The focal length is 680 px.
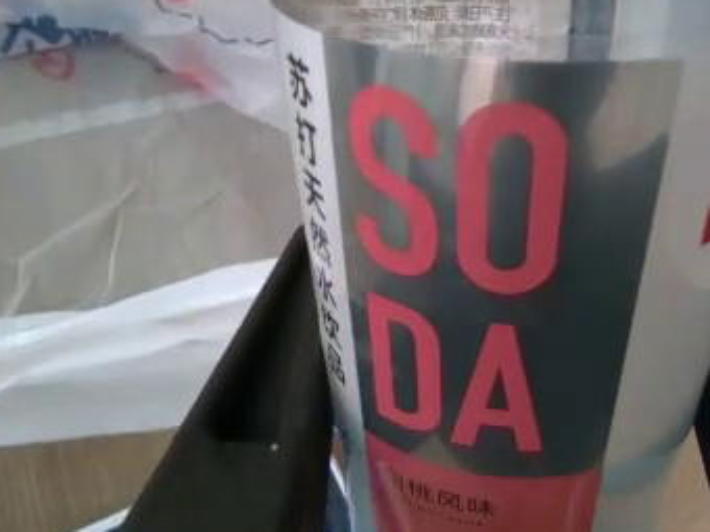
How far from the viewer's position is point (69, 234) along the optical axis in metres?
0.26

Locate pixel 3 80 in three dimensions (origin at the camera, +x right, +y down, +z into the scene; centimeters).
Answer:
(-13.5, -7.2, 28.0)

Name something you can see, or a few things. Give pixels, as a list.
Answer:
- bottle [537,224]

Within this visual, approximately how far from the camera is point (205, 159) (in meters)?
0.31

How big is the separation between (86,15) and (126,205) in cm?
8.9

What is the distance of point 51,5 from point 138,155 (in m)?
0.07

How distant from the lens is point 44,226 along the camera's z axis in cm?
25.8

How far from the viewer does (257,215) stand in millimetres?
312

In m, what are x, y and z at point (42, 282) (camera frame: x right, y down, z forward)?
(-0.106, 0.006, 0.248)

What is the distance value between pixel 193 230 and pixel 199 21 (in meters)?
0.10

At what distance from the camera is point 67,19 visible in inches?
11.79

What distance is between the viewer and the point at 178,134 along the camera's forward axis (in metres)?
0.31

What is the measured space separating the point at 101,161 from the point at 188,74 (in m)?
0.07

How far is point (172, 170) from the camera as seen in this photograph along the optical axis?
0.990 ft

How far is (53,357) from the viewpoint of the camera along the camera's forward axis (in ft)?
0.68
